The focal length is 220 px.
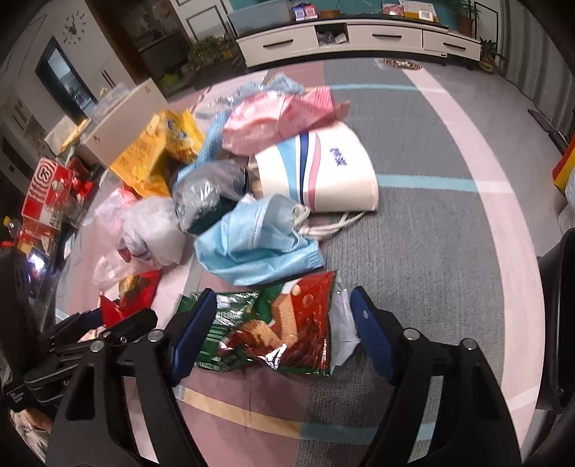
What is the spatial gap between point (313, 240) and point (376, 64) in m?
0.413

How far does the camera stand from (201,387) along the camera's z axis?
0.448 ft

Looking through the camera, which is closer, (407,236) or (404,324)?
(404,324)

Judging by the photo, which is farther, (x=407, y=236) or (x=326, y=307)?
(x=407, y=236)

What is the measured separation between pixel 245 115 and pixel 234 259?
0.447ft

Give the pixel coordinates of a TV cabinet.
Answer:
(341, 36)

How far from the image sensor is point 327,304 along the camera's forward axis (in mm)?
102

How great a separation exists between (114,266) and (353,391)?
0.243 metres

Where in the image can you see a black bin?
(561, 323)

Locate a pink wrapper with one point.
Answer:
(273, 119)

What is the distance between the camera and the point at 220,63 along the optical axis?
53.41 inches

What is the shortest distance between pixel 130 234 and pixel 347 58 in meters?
1.884

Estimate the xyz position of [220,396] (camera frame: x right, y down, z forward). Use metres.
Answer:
(-0.050, 0.126, 0.130)

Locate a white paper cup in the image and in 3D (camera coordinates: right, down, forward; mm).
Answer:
[323, 172], at (29, -45, 160)

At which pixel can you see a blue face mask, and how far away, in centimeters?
[252, 241], 13.5 centimeters

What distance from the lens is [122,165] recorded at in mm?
231

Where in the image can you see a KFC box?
(43, 190)

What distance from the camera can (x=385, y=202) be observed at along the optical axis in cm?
17.5

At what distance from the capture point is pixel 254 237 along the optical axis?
135 millimetres

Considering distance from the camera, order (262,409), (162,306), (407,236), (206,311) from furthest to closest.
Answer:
(162,306)
(407,236)
(262,409)
(206,311)

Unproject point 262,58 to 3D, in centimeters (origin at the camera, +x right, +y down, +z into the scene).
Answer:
(-18.3, -138.9, 134.7)

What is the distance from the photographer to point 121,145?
309 mm

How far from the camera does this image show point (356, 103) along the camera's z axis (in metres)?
0.257
